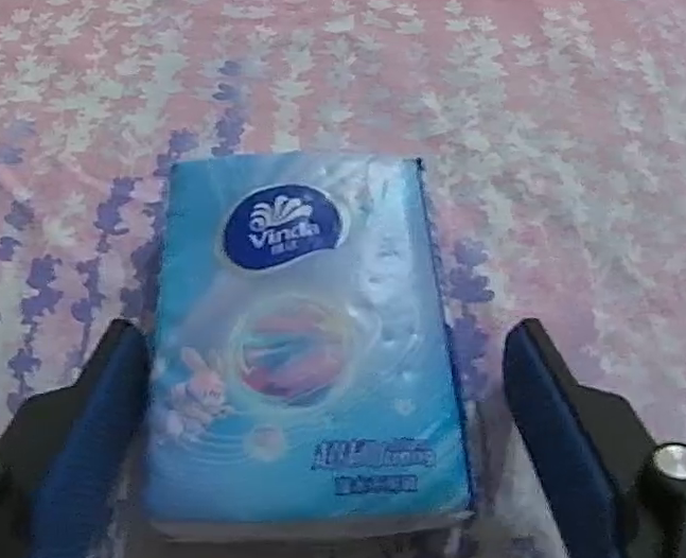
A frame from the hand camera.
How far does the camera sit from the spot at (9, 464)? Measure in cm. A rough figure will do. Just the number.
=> 7
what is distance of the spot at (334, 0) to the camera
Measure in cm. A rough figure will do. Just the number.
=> 19
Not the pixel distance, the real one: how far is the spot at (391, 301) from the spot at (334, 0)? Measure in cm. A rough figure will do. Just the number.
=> 12
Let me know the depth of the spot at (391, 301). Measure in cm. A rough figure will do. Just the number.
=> 11
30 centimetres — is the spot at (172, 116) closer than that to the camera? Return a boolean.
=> True
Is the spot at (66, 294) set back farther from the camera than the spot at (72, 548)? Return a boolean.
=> True
